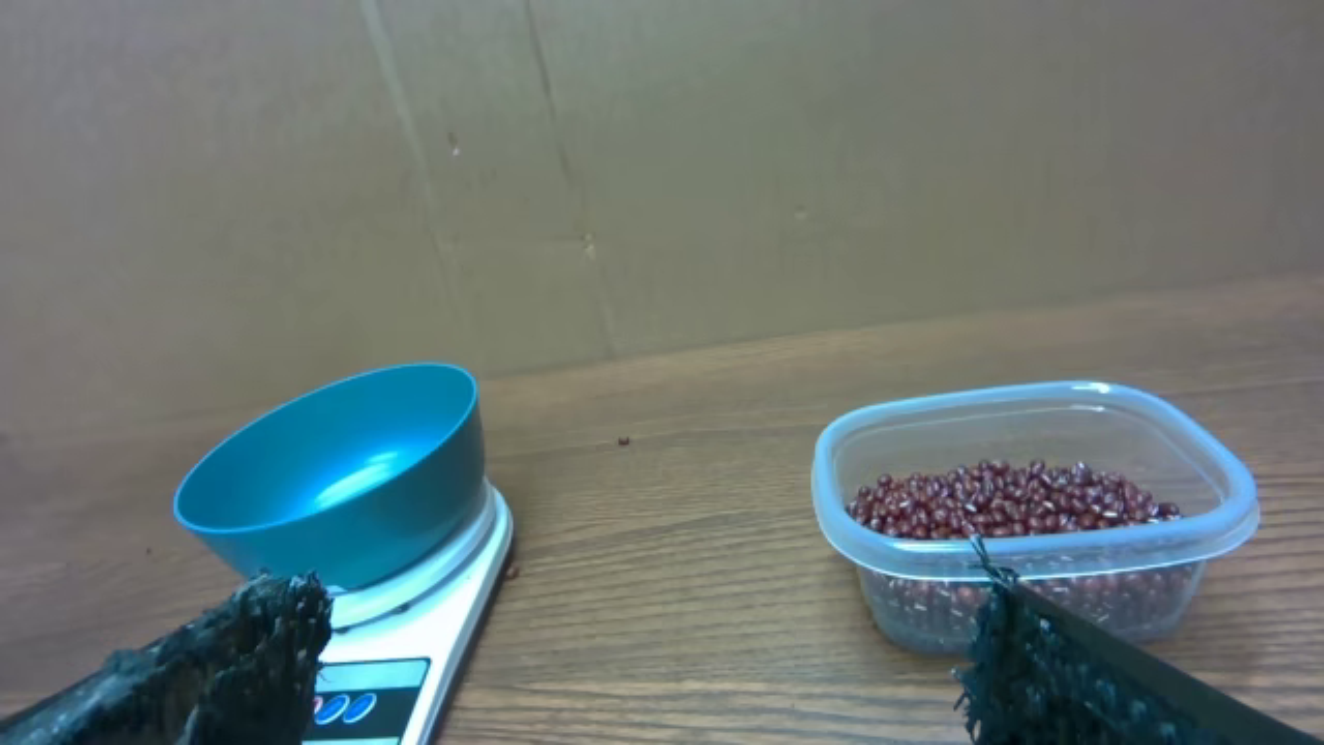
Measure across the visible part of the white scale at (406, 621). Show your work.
Physical span ≈ 7.7 cm
Opposite edges: (332, 588), (472, 644)
Span in the image = sqrt((472 - 332)^2 + (644 - 588)^2) = 151 px
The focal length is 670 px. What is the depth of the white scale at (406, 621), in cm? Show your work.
Distance = focal length * physical span / span in the image = 670 * 7.7 / 151 = 34.2 cm
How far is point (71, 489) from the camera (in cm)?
65.2
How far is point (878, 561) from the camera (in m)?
0.257
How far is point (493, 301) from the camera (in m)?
0.653
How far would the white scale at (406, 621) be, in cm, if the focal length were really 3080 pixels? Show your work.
Distance = focal length * physical span / span in the image = 3080 * 7.7 / 151 = 157.1 cm
